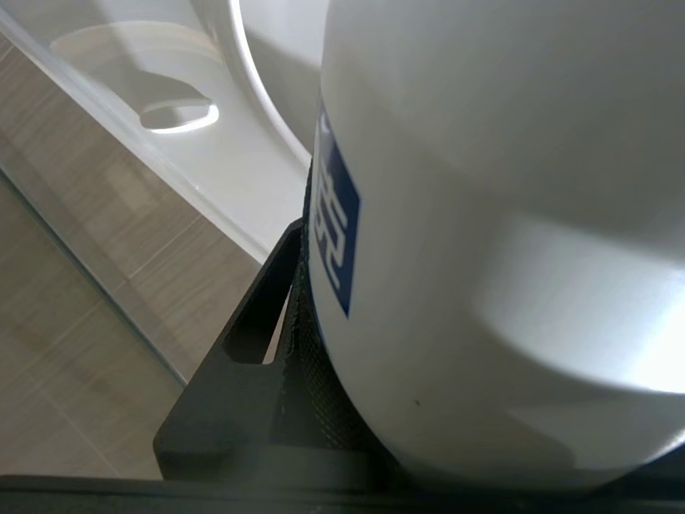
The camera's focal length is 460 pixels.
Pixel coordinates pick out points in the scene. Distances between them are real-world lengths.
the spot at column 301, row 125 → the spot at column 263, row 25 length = 2.1 inches
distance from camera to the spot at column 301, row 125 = 10.0 inches
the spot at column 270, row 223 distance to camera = 11.0 inches
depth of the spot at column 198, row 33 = 9.7 inches
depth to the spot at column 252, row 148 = 10.4 inches
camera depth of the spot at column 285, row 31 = 9.4 inches
